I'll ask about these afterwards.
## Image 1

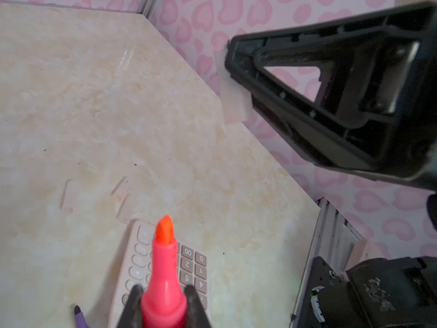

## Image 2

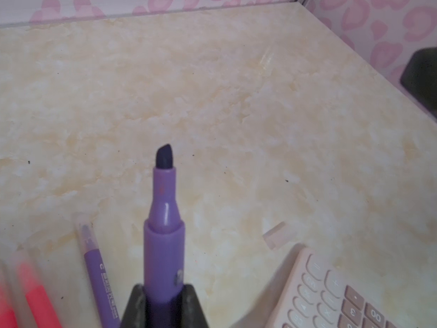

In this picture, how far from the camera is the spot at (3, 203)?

Looks like 201 millimetres.

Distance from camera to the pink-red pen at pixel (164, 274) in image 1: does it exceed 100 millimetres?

No

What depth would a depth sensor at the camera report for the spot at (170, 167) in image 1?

About 404 millimetres from the camera.

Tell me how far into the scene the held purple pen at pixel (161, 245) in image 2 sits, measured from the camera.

Estimated at 77 millimetres.

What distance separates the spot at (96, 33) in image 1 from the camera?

Around 486 millimetres.

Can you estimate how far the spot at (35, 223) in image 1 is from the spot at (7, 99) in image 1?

My estimate is 179 millimetres.

